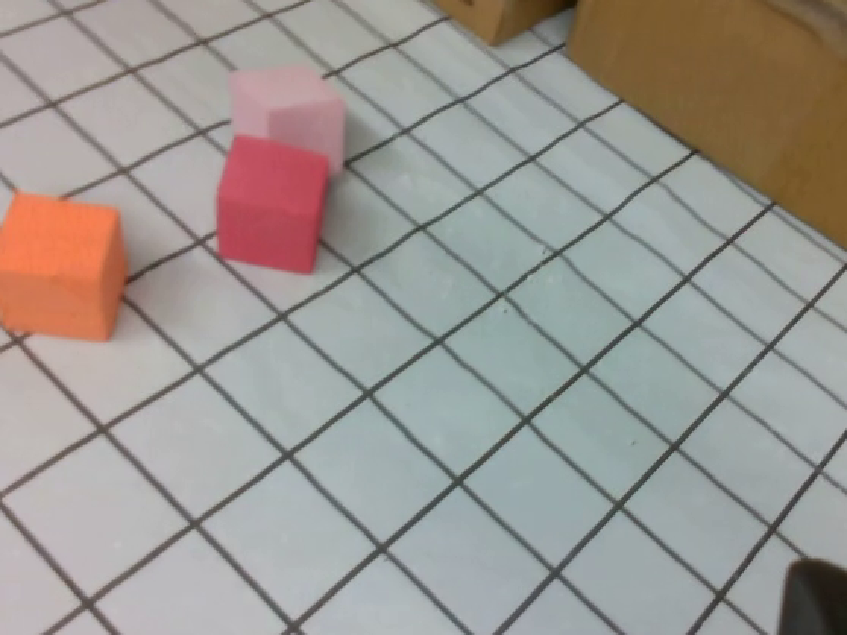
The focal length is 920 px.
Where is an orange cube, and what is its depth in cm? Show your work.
Pixel: (61, 268)
Endpoints: (53, 336), (70, 200)
Span in pixels = √((70 - 53)² + (336 - 200)²) = 137 px
Real span ≈ 4.8 cm
Distance from the camera = focal length × real span / span in pixels = 920 × 4.8 / 137 = 32.2 cm
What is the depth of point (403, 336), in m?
0.366
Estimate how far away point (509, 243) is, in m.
0.410
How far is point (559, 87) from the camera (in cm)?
48.4
